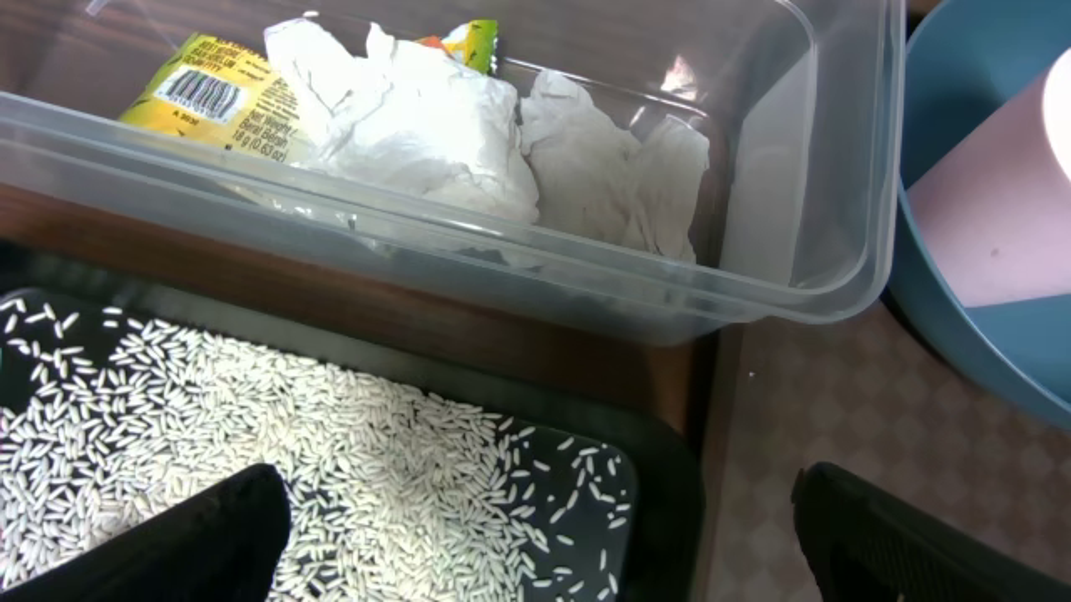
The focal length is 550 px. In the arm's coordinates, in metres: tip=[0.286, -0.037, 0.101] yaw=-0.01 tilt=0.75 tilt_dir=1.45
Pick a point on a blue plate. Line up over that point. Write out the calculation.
Blue plate: pixel (988, 42)
Going straight down, the gripper lands at: (504, 477)
Offset right in the picture: about 0.211 m
Offset up in the picture: about 0.189 m
Picture right, in the arm's axes = (cos(yaw), sin(yaw)) = (cos(-0.01), sin(-0.01)) = (1.000, -0.010)
Picture up, in the arm's axes = (-sin(yaw), cos(yaw)) = (0.010, 1.000)
Move = offset right * picture right + offset up * picture up = 0.211 * (1.000, -0.010) + 0.189 * (0.010, 1.000) = (0.213, 0.187) m
New position = tip + move = (0.286, -0.037) + (0.213, 0.187) = (0.499, 0.150) m
Length of the move = sqrt(0.213^2 + 0.187^2) = 0.283 m
Lined up to begin with (within 0.02 m)? 0.283 >= 0.02, so no
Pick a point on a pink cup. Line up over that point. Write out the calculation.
Pink cup: pixel (991, 198)
Going straight down, the gripper lands at: (504, 477)
Offset right in the picture: about 0.155 m
Offset up in the picture: about 0.090 m
Picture right, in the arm's axes = (cos(yaw), sin(yaw)) = (cos(-0.01), sin(-0.01)) = (1.000, -0.010)
Picture up, in the arm's axes = (-sin(yaw), cos(yaw)) = (0.010, 1.000)
Move = offset right * picture right + offset up * picture up = 0.155 * (1.000, -0.010) + 0.090 * (0.010, 1.000) = (0.156, 0.088) m
New position = tip + move = (0.286, -0.037) + (0.156, 0.088) = (0.442, 0.051) m
Length of the move = sqrt(0.156^2 + 0.088^2) = 0.179 m
Lined up to begin with (within 0.02 m)? 0.179 >= 0.02, so no
